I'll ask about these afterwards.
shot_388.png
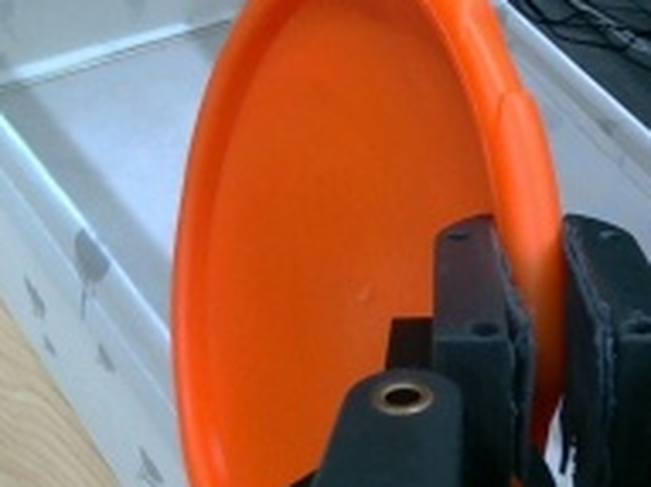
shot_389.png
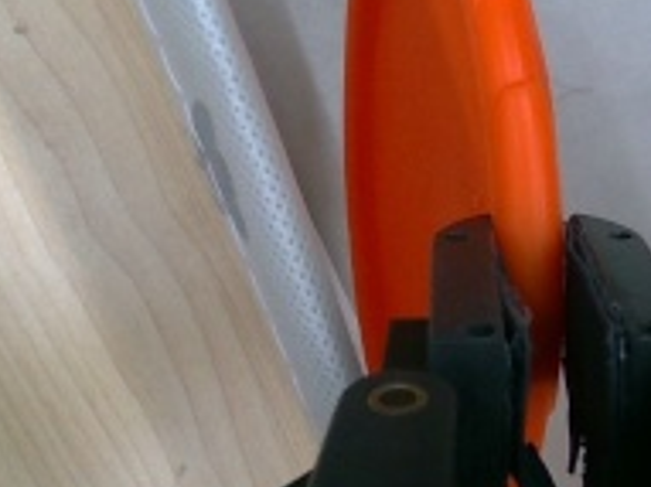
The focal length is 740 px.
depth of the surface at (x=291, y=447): 0.295 meters
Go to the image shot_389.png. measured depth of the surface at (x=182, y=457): 0.295 meters
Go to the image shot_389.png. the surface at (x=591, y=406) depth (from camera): 0.079 meters
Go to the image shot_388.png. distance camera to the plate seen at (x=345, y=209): 0.197 meters
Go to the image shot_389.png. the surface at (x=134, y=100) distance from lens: 0.273 meters
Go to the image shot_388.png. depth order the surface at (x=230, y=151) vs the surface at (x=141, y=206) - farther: the surface at (x=141, y=206)
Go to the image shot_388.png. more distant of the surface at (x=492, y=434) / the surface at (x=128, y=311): the surface at (x=128, y=311)
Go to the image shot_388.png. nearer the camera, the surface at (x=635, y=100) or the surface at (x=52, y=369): the surface at (x=52, y=369)
